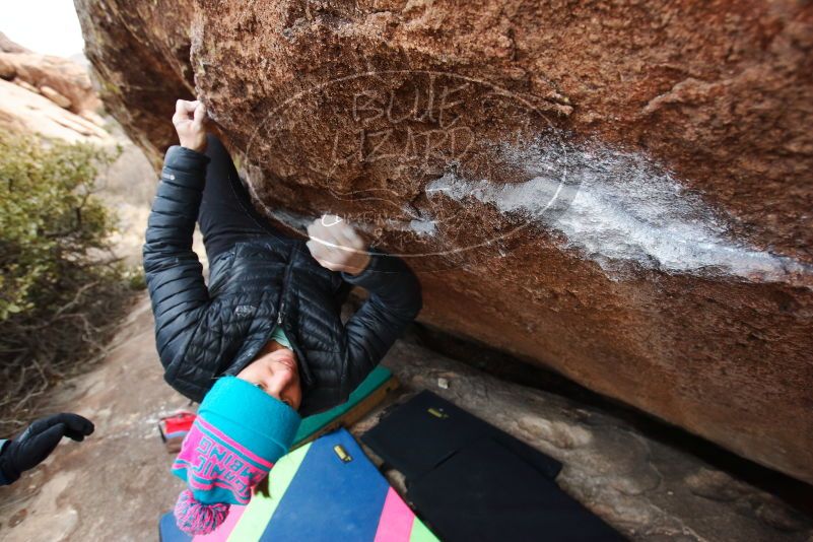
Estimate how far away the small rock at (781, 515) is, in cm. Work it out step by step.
Opposite edges: (760, 503), (806, 530)
True span: about 24.5 cm
Span in pixels = sqrt((806 - 760)^2 + (530 - 503)^2) = 53 px
Focal length: about 400 px
Depth = focal length * true span / span in pixels = 400 * 24.5 / 53 = 184.9 cm
